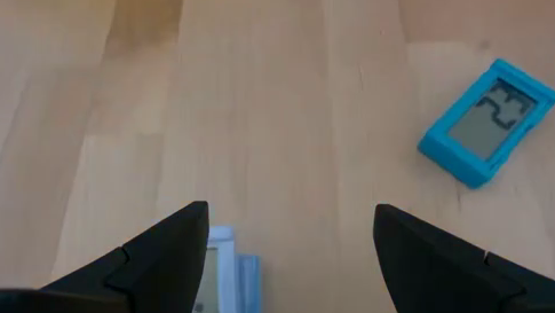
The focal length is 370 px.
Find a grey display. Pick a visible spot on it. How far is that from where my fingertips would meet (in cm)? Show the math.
Where the fingertips would meet: pixel (289, 218), depth ≈ 11.0 cm
Grey display: pixel (492, 119), depth ≈ 18.0 cm
Forward = object depth − fingertip depth = 18.0 − 11.0 = 7.0 cm
Right of the fingertips ≈ 10.6 cm
Down from the fingertips ≈ -3.6 cm
Total distance = √(forward² + right² + down²) = √(7.0² + 10.6² + (-3.6)²) = 13.2 cm
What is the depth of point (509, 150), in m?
0.172
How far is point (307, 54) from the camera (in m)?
0.221
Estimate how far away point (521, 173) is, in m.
0.180
